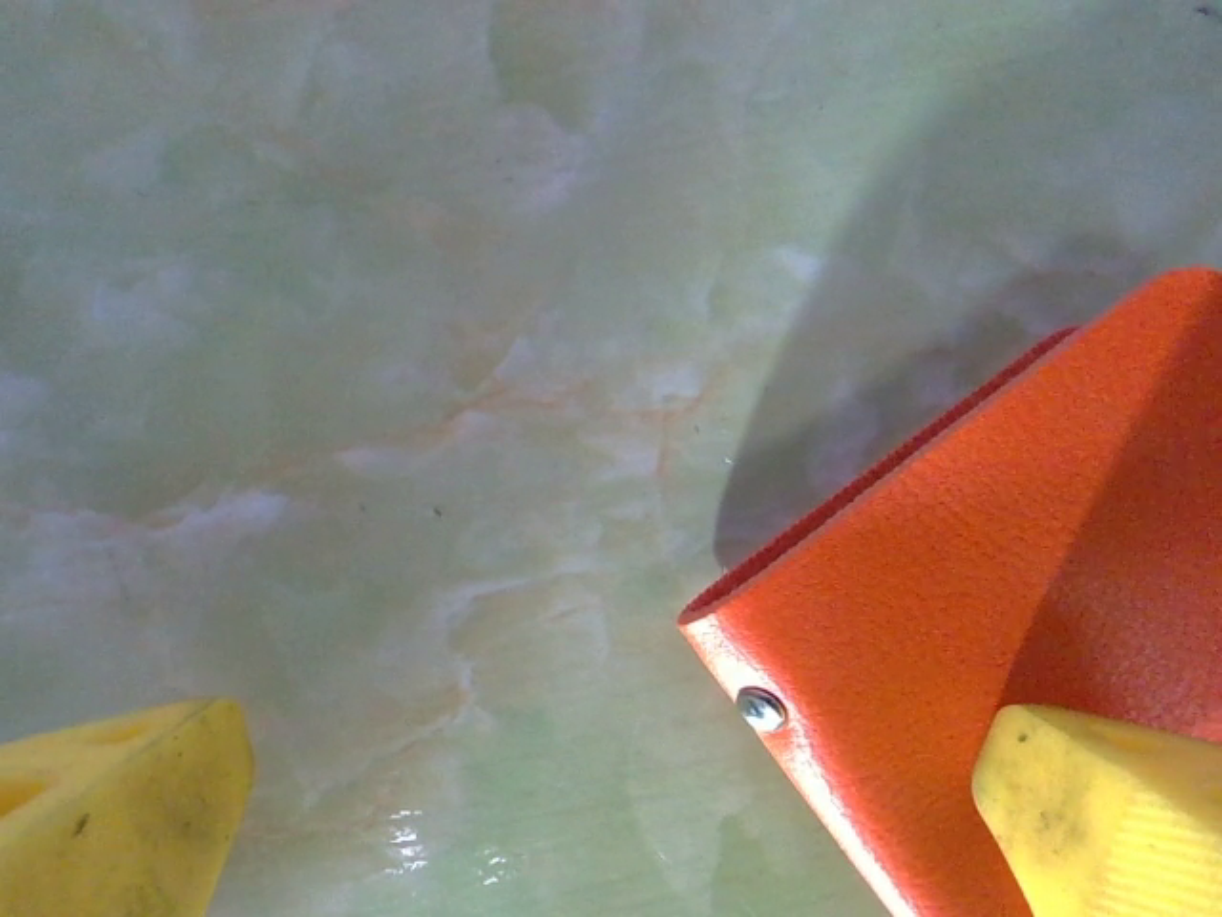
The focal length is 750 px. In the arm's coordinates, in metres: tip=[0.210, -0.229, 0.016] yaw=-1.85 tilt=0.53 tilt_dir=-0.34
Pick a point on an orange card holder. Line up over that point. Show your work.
Orange card holder: at (1028, 558)
Going straight down, the gripper lands at: (618, 679)
Error right in the image ≈ 0.047 m
Error up in the image ≈ 0.019 m
Image right, in the arm's axes = (cos(yaw), sin(yaw)) = (cos(-1.85), sin(-1.85)) = (-0.276, -0.961)
Image up, in the arm's axes = (-sin(yaw), cos(yaw)) = (0.961, -0.276)
Move = error right * image right + error up * image up = 0.047 * (-0.276, -0.961) + 0.019 * (0.961, -0.276) = (0.005, -0.050) m
Goal = tip + move = (0.210, -0.229) + (0.005, -0.050) = (0.215, -0.279) m
Distance to move = sqrt(0.005^2 + (-0.050)^2) = 0.050 m
Lined up to begin with (within 0.02 m)? 0.050 >= 0.02, so no
